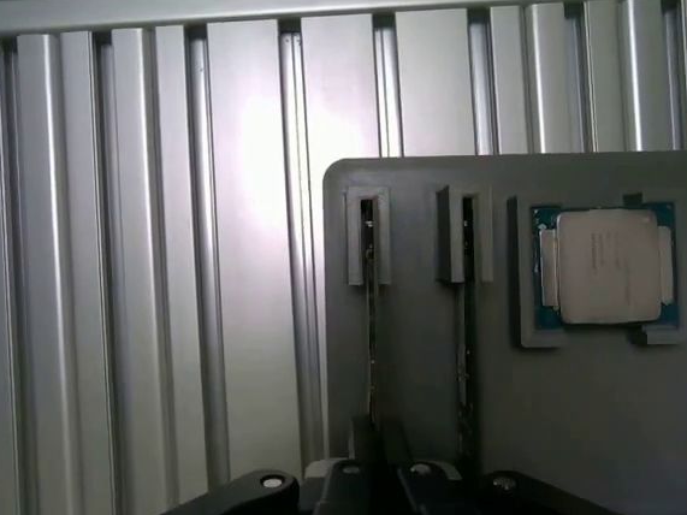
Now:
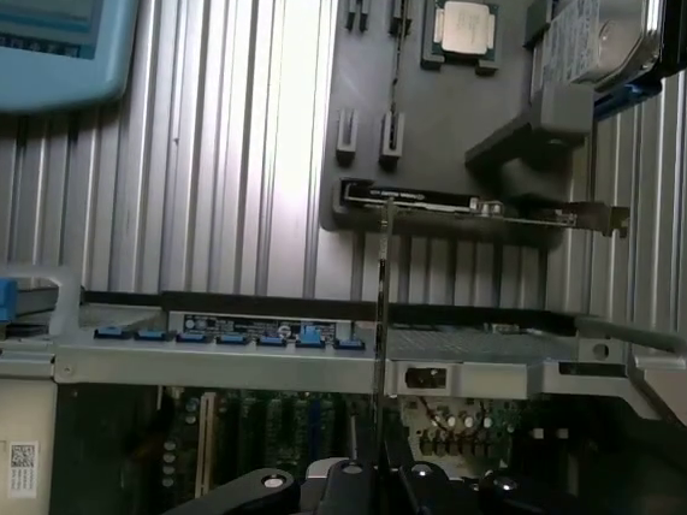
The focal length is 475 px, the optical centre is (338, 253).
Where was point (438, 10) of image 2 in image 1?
[543, 232]
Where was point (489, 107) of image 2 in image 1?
[667, 413]
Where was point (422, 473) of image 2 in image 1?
on the gripper
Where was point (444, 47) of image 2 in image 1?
[566, 316]
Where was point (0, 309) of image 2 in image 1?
out of view
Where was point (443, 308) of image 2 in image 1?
out of view
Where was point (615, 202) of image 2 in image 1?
out of view
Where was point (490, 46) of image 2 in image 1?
[667, 299]
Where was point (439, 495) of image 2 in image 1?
on the gripper
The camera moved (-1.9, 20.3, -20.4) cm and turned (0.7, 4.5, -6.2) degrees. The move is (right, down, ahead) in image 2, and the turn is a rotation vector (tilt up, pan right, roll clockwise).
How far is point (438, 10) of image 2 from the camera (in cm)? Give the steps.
In image 1: (543, 232)
Lens distortion: small
Corrected for the turn = (543, 232) rotated by (-0.7, -4.5, 6.2) degrees = (501, 258)
Disparity in y = 258 − 10 = 248 px
Pixels from centre = 258 − 253 = 5 px
Depth = (focal length × move down − pixels from centre × move ahead) / disparity = (475 × 20.3 − 5 × (-20.4)) / 248 = (9642.5 − (-102)) / 248 = 9744.5 / 248 = 39.3 cm
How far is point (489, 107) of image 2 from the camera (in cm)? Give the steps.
In image 1: (667, 413)
Lens distortion: small
Corrected for the turn = (667, 413) rotated by (-0.7, -4.5, 6.2) degrees = (598, 443)
Disparity in y = 443 − 107 = 336 px
Pixels from centre = 443 − 253 = 190 px
Depth = (focal length × move down − pixels from centre × move ahead) / disparity = (475 × 20.3 − 190 × (-20.4)) / 336 = (9642.5 − (-3876)) / 336 = 13518.5 / 336 = 40.2 cm
